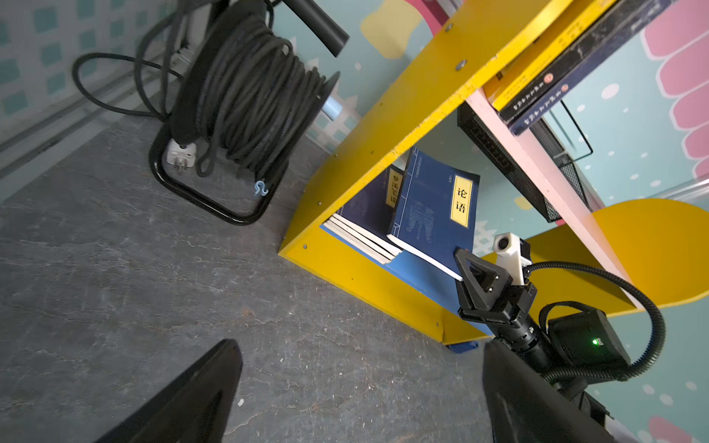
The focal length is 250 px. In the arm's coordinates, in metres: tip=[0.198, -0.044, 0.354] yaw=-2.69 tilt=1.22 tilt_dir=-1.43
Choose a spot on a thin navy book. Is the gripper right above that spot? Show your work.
Thin navy book: at (432, 209)
Where the gripper would land: (184, 394)
Gap right in the image ≈ 0.204 m
Gap up in the image ≈ 0.208 m
Image right, in the arm's axes = (cos(yaw), sin(yaw)) = (cos(-2.69), sin(-2.69)) = (-0.900, -0.436)
Image up, in the arm's axes = (-sin(yaw), cos(yaw)) = (0.436, -0.900)
Move = gap right × image right + gap up × image up = 0.204 × (-0.900, -0.436) + 0.208 × (0.436, -0.900) = (-0.093, -0.276) m
Target = tip + move = (0.198, -0.044) + (-0.093, -0.276) = (0.105, -0.320) m
Distance to move = √((-0.093)² + (-0.276)²) = 0.291 m
Lined up (within 0.02 m)? 0.291 ≥ 0.02, so no
